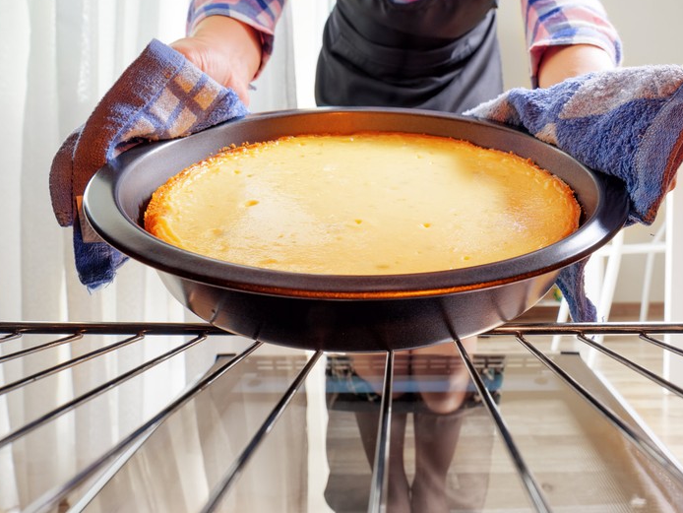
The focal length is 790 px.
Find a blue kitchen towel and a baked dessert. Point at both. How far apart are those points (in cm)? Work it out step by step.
Blue kitchen towel: at (626, 134), depth ≈ 43.0 cm
Baked dessert: at (364, 204), depth ≈ 45.1 cm
Gap in the image plane ≈ 14.8 cm
Depth gap = 45.1 - 43.0 = 2.1 cm
Straight-line distance = √(gap in the image plane² + depth gap²) = √(14.8² + 2.1²) = 14.9 cm
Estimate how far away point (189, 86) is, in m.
0.50
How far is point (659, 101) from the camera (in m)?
0.43
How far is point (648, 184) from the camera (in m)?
0.41
